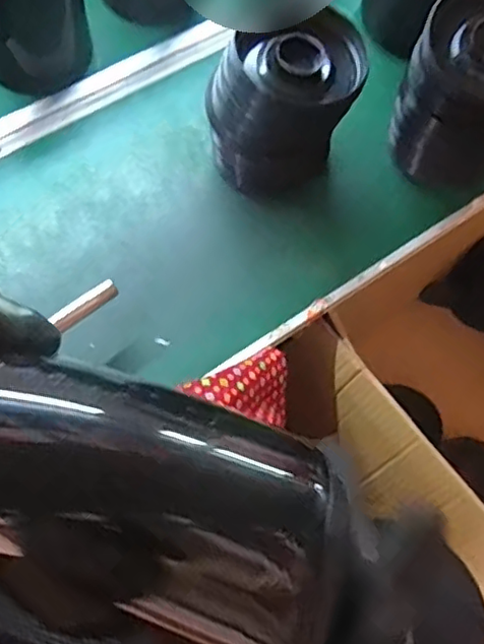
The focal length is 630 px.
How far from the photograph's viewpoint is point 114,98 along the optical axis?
0.71m

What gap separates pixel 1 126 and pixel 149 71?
0.603 feet

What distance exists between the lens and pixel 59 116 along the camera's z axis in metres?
0.69

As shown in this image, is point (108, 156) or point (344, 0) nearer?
point (108, 156)

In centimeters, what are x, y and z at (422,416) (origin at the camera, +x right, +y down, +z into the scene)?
(26.5, 13.9, 94.2)

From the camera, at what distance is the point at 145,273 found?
640mm

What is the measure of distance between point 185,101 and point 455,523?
535mm

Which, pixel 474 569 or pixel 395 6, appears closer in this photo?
pixel 474 569

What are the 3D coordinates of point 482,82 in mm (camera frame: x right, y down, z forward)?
(229, -230, 601)

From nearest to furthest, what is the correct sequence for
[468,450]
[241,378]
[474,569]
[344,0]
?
[241,378] → [474,569] → [344,0] → [468,450]

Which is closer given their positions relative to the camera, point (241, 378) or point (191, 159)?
point (241, 378)

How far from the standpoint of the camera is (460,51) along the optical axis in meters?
0.60

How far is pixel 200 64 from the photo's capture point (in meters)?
0.74

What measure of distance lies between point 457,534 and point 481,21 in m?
0.48

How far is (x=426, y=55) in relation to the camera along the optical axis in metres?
0.61

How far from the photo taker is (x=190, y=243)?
0.66m

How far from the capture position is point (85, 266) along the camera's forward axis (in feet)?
2.08

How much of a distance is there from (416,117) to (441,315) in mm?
501

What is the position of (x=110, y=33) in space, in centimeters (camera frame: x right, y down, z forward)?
(-15.7, -34.4, 73.1)

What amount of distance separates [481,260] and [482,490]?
1.173ft

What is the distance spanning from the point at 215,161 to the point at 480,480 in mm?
589

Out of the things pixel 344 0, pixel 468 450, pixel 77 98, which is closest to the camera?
pixel 77 98

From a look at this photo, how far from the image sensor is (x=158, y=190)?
66.8 cm
